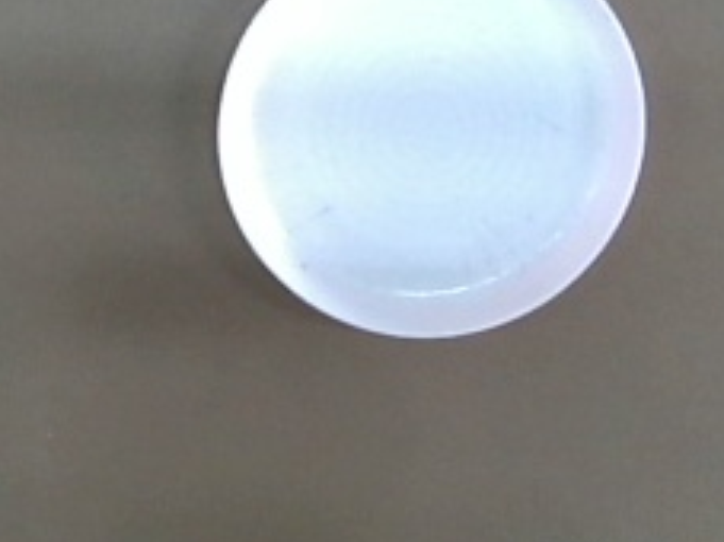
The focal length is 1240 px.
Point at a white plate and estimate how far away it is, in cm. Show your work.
Pixel: (432, 94)
Endpoints: (218, 129), (642, 129)
Apparent size = 642 - 218 = 424 px
True size ≈ 18.5 cm
Distance from the camera = focal length · true size / apparent size = 1240 · 18.5 / 424 = 54.1 cm
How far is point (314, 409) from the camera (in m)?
0.58
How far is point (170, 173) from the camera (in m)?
0.56
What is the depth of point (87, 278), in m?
0.56
